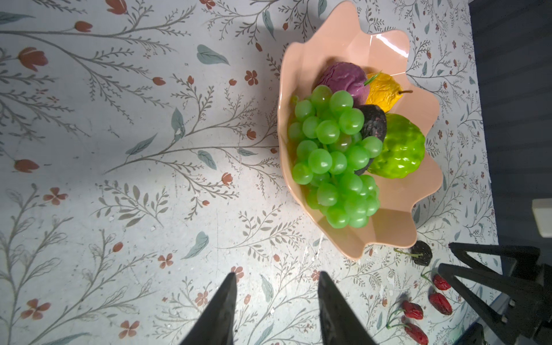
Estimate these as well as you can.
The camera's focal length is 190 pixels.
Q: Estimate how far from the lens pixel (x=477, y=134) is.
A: around 46.5 cm
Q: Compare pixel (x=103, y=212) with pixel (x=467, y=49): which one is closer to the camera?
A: pixel (x=103, y=212)
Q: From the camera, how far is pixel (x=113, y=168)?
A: around 16.1 cm
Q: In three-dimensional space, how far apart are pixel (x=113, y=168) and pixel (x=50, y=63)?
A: around 8.4 cm
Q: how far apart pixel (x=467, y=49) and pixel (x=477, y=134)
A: around 19.1 cm
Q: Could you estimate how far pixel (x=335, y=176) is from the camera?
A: around 16.4 cm
